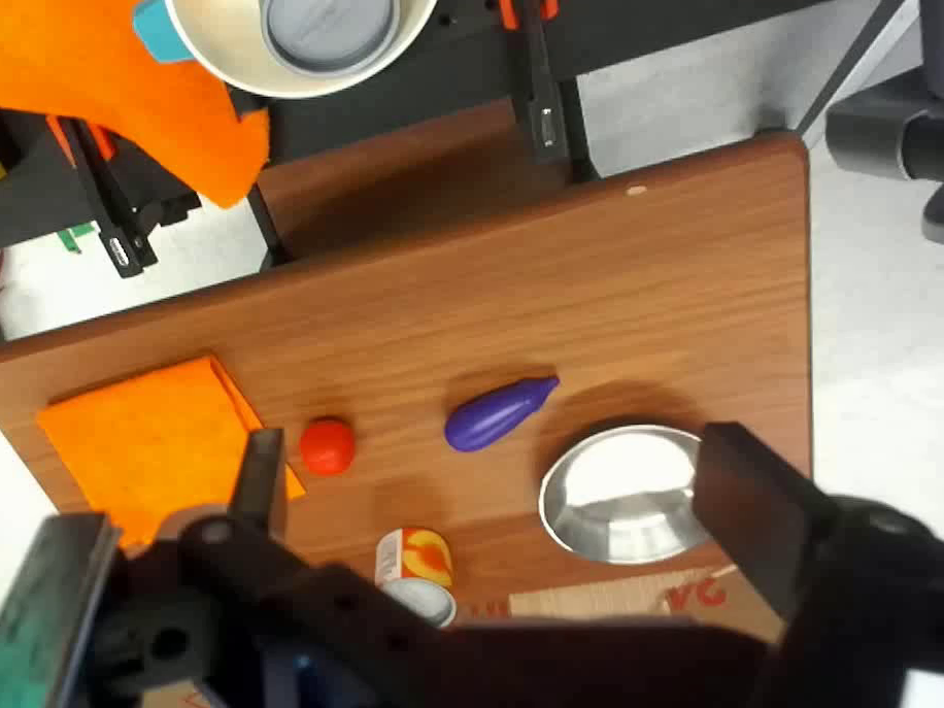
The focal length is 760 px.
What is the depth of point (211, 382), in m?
0.551
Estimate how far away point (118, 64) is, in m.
0.405
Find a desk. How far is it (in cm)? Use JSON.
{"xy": [688, 278], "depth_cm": 48.8}
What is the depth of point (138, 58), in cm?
40.5
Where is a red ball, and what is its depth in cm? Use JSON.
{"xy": [327, 445], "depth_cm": 55.1}
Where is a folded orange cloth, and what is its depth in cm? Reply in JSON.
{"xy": [153, 433], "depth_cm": 58.3}
